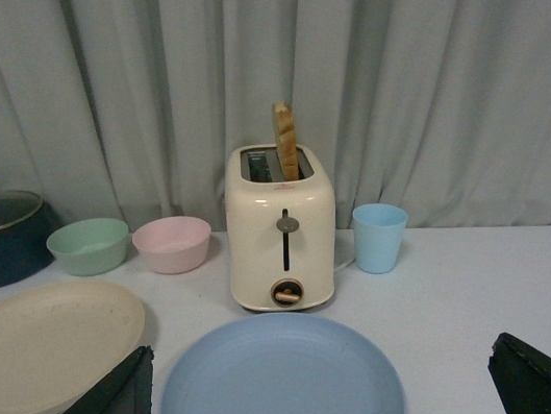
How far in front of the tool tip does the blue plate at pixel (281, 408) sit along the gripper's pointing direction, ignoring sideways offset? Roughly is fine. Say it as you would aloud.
Nineteen centimetres
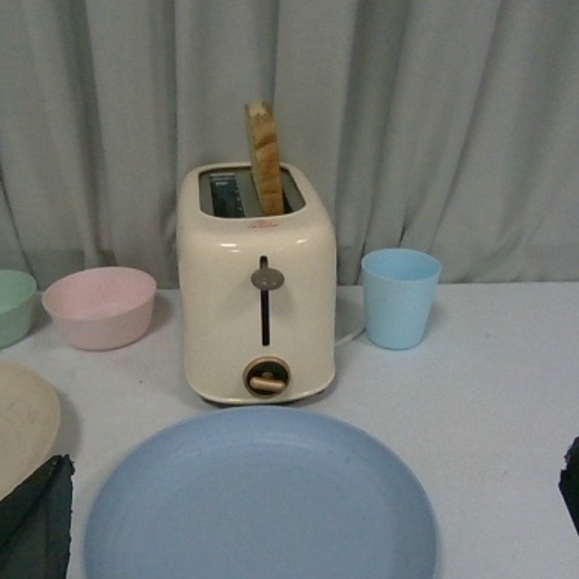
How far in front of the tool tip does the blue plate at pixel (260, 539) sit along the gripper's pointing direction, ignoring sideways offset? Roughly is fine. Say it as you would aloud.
Twenty centimetres
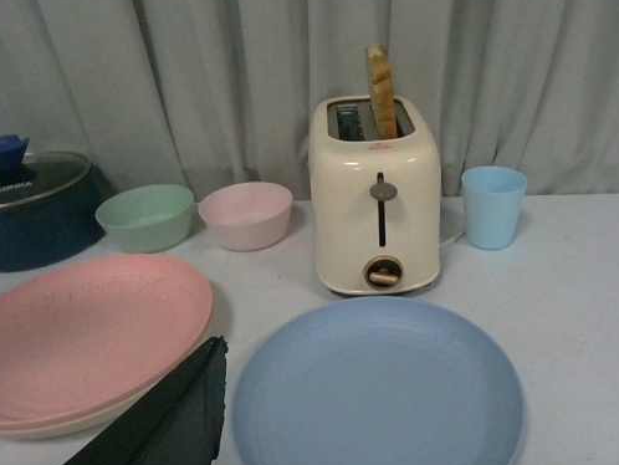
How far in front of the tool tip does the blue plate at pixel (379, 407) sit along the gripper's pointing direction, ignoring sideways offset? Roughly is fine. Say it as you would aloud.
Nineteen centimetres
